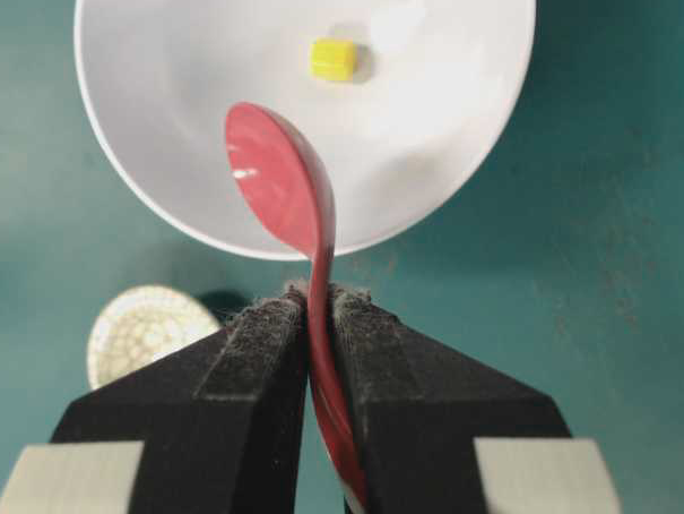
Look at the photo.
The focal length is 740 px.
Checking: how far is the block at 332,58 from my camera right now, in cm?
26.6 centimeters
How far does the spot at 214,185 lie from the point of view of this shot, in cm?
25.9 centimeters
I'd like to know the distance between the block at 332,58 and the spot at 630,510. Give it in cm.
20.1 centimeters
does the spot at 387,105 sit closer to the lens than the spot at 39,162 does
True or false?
true
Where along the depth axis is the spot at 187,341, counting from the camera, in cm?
29.8 centimeters
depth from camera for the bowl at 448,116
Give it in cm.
25.0 centimeters
